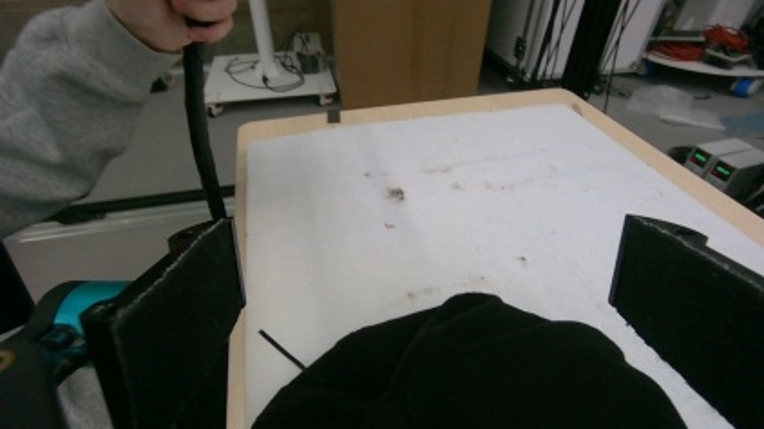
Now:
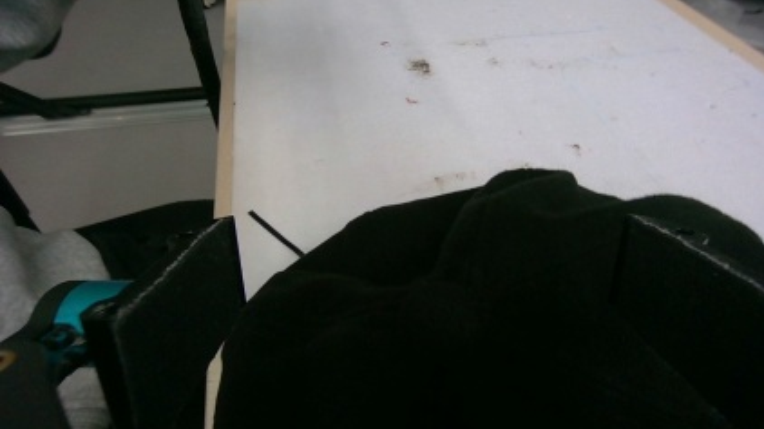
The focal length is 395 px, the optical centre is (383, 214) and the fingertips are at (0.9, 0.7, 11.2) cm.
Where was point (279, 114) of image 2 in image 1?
[282, 243]
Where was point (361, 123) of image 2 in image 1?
[348, 248]
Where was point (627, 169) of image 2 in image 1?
[563, 276]
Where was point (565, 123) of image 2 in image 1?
[514, 239]
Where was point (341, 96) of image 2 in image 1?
[331, 225]
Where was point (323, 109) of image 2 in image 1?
[316, 237]
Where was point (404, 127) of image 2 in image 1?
[383, 250]
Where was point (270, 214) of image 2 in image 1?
[276, 332]
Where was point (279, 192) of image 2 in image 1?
[283, 313]
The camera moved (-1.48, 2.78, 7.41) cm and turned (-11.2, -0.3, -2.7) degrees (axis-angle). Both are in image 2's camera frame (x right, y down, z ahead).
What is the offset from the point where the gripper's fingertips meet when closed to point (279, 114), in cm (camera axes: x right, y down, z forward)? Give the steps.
Same point in image 1: (282, 243)
Lens distortion: small
With the camera's turn undone = (282, 243) rotated by (11.2, 0.3, 2.7) degrees = (284, 161)
Shift in y = 161 − 114 = 47 px
Pixels from centre = 161 − 214 = -53 px
Depth = (focal length × move down − pixels from centre × move ahead) / shift = (395 × 2.78 − (-53) × 7.41) / 47 = (1098.1 − (-392.73)) / 47 = 1490.83 / 47 = 31.7 cm
Right of the camera = (x − centre x) × depth / focal length = (279 − 383) × 31.7 / 395 = -8.3 cm
Down from the camera = (y − centre y) × depth / focal length = (114 − 214) × 31.7 / 395 = -8.0 cm
From the fingertips = (right, down, depth) − fingertips = (-8.3, -8.0, 31.7) − (0.9, 0.7, 11.2) = (-9.2, -8.7, 20.5) cm
Between the fingers? no
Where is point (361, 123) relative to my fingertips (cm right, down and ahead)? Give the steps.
Same point in image 1: (348, 248)
Lens distortion: small
With the camera's turn undone = (348, 248) rotated by (11.2, 0.3, 2.7) degrees = (350, 169)
Shift in y = 169 − 123 = 46 px
Pixels from centre = 169 − 214 = -45 px
Depth = (focal length × move down − pixels from centre × move ahead) / shift = (395 × 2.78 − (-45) × 7.41) / 46 = (1098.1 − (-333.45)) / 46 = 1431.55 / 46 = 31.1 cm
Right of the camera = (x − centre x) × depth / focal length = (361 − 383) × 31.1 / 395 = -1.7 cm
Down from the camera = (y − centre y) × depth / focal length = (123 − 214) × 31.1 / 395 = -7.2 cm
From the fingertips = (right, down, depth) − fingertips = (-1.7, -7.2, 31.1) − (0.9, 0.7, 11.2) = (-2.6, -7.9, 19.9) cm
Between the fingers? no
